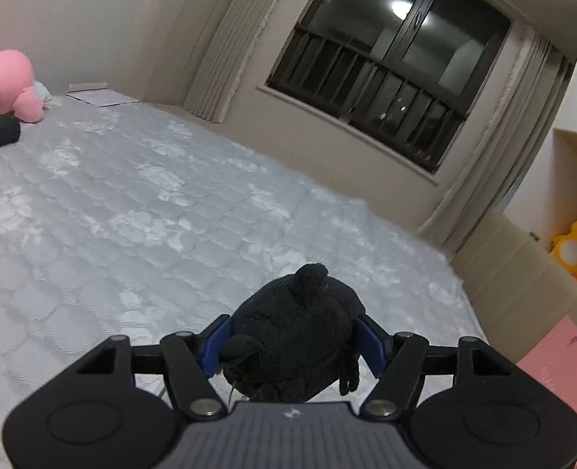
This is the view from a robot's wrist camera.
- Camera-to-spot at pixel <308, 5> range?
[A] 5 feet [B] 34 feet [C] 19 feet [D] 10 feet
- A
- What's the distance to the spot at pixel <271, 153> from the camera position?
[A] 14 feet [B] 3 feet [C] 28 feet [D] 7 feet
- D
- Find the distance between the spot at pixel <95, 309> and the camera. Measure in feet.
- 1 foot
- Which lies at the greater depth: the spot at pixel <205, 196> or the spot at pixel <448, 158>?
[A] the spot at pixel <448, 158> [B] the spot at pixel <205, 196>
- A
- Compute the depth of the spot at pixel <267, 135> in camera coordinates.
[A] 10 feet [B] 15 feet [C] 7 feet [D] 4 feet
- C
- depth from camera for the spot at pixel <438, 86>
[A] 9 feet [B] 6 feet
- B
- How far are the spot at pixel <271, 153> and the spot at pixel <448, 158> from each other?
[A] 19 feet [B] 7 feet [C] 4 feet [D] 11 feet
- C
